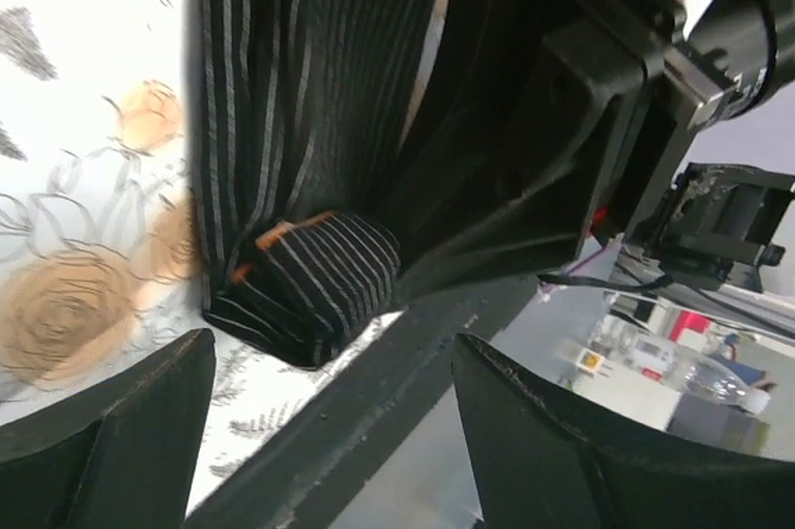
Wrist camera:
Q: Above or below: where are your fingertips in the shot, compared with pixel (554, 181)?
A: Below.
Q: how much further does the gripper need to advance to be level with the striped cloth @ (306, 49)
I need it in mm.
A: Around 68 mm.
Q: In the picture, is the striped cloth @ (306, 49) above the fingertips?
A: Yes.
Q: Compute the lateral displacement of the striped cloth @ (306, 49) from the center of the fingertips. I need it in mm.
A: Left: 8 mm.
